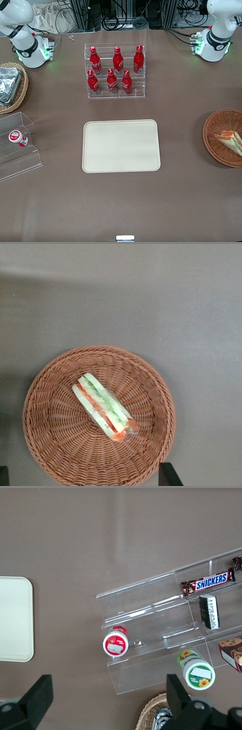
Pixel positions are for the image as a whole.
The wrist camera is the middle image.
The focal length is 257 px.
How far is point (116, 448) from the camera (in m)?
0.542
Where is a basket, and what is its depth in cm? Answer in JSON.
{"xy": [50, 441], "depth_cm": 53.1}
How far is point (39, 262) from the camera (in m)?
0.516
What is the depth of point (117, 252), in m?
0.512
